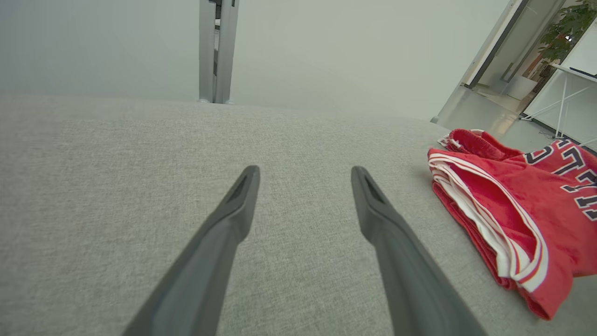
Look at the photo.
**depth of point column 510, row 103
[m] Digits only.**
3.380

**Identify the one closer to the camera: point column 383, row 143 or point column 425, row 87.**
point column 383, row 143

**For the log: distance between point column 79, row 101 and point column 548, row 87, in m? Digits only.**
4.220

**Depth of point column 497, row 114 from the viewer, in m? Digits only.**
2.659

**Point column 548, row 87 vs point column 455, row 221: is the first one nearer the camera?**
nope

